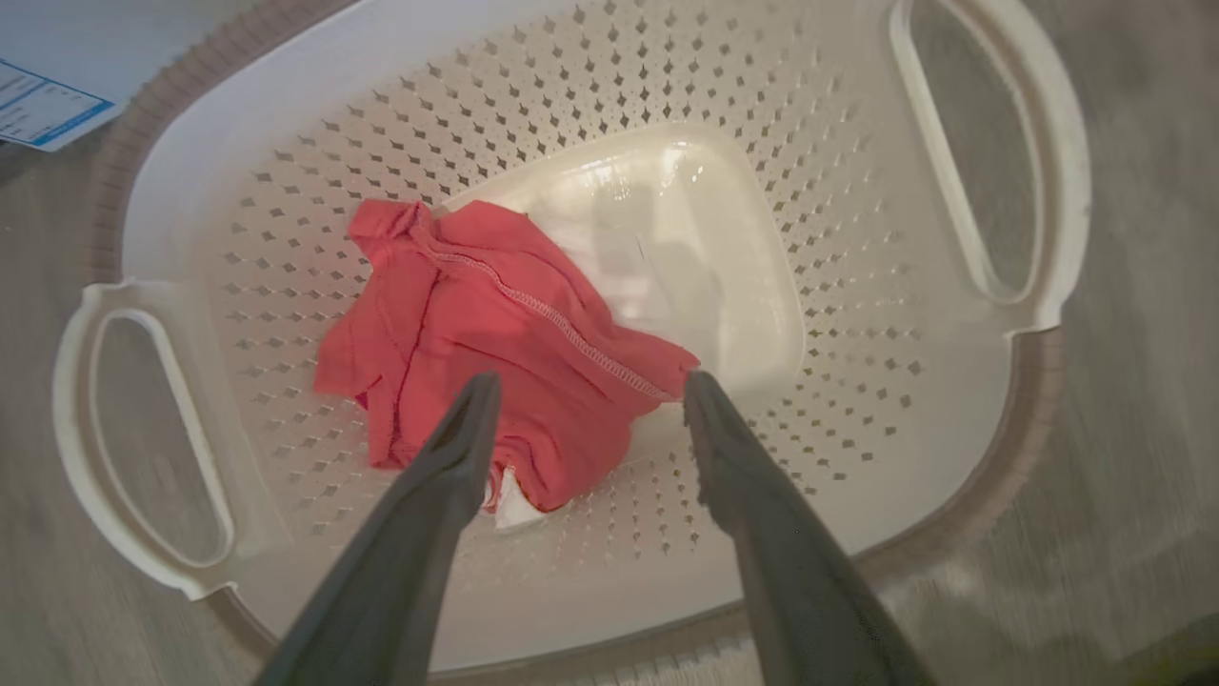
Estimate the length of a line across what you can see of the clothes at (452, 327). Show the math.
Real span ≈ 20.2 cm
Edge pixels: (350, 222), (600, 480)
Apparent span = √((600 - 350)² + (480 - 222)²) = 359 px
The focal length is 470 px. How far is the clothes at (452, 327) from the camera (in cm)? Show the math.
Distance = focal length · real span / apparent span = 470 · 20.2 / 359 = 26.4 cm
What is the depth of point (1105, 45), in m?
0.287
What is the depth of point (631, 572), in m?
0.199
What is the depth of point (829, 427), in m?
0.216
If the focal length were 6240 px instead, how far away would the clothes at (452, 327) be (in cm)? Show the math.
Distance = focal length · real span / apparent span = 6240 · 20.2 / 359 = 351.1 cm
